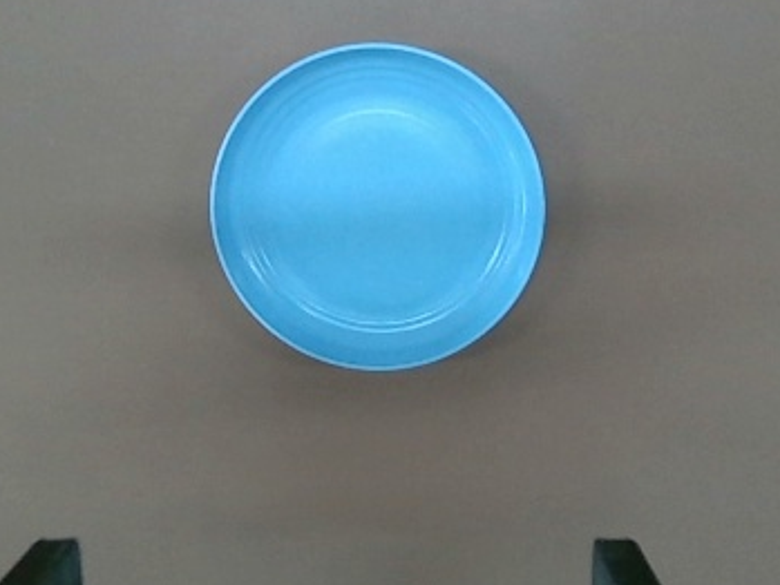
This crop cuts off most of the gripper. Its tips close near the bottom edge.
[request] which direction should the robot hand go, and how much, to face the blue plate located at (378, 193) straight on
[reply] Roughly 0.1 centimeters to the right and 5.3 centimeters up.
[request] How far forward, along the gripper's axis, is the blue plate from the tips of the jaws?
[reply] Close to 36.6 centimeters.
